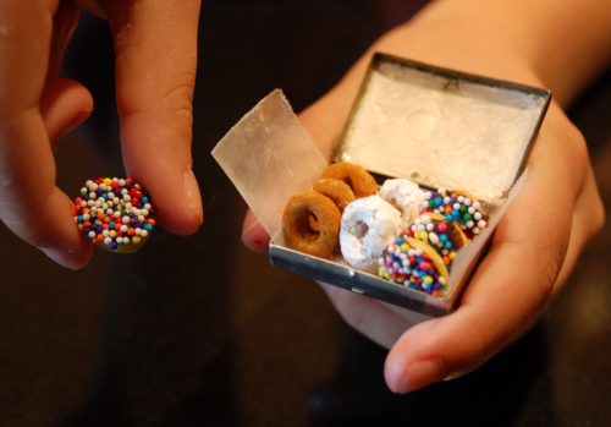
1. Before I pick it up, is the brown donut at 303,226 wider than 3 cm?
no
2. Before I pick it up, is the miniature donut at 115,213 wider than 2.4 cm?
no
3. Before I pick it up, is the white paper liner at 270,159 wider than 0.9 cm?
yes
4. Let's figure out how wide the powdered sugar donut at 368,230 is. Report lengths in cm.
About 1.3 cm across.
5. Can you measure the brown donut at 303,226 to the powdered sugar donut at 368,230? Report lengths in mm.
14 mm
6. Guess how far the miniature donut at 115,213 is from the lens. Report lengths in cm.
13.6 cm or so.
